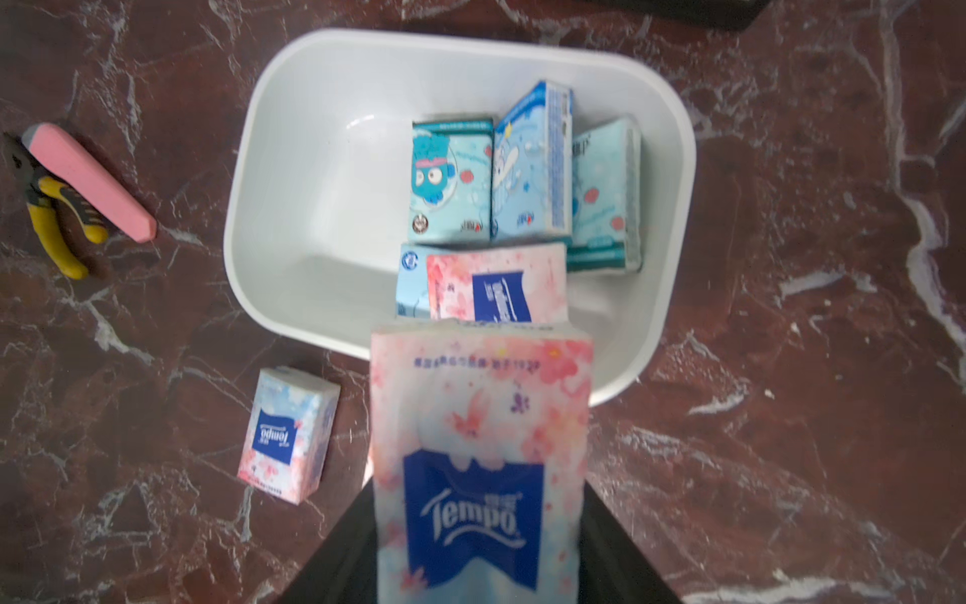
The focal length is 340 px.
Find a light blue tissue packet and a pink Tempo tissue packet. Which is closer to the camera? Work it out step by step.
Light blue tissue packet: pixel (531, 135), depth ≈ 17.9 cm
Pink Tempo tissue packet: pixel (481, 391), depth ≈ 7.3 cm
Depths: 7.3 < 17.9
Closer: pink Tempo tissue packet
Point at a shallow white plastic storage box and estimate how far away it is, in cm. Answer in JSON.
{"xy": [343, 91], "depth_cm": 22.6}
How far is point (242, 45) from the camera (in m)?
0.28
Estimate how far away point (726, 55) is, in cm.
21.5
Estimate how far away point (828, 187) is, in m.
0.20
